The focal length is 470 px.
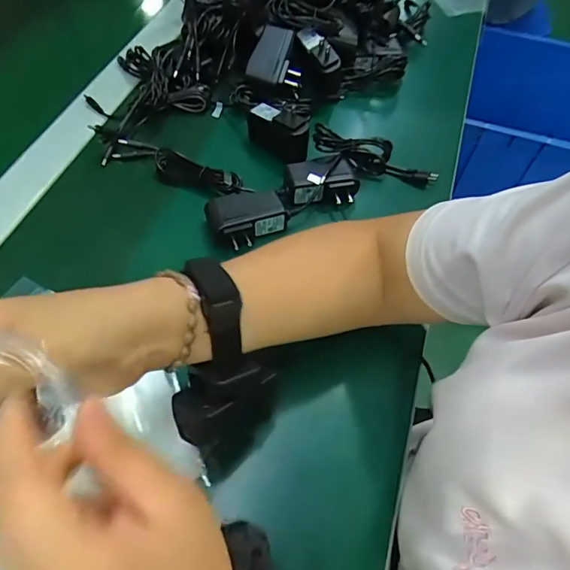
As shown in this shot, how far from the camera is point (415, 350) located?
1.247ft

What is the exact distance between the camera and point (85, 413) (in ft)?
0.587

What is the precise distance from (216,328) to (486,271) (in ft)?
0.522

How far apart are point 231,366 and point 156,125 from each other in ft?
1.137

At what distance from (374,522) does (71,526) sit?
274mm

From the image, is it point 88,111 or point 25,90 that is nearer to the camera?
point 88,111

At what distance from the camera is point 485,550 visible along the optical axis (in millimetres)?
225

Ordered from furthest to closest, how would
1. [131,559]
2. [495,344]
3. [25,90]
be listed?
[25,90] > [495,344] > [131,559]

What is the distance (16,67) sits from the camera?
158.7 cm

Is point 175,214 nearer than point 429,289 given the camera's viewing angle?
No

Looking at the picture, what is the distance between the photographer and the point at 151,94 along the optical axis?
1.688ft

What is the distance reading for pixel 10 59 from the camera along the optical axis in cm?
155.0

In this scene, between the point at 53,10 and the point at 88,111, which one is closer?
the point at 88,111

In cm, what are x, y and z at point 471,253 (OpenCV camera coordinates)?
(10.7, -1.8, 26.7)

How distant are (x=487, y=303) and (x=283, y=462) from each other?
0.676 ft

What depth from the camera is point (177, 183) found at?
19.21 inches

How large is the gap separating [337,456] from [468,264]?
19.4cm

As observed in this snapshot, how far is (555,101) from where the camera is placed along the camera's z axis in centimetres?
126.3

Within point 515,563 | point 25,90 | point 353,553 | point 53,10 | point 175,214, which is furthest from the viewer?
point 25,90

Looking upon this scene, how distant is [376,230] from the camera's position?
0.352 m

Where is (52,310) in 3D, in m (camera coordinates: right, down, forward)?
(-0.112, 0.013, 0.224)

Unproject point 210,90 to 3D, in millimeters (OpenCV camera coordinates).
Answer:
(-89, -234, 560)

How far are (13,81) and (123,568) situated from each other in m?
1.920
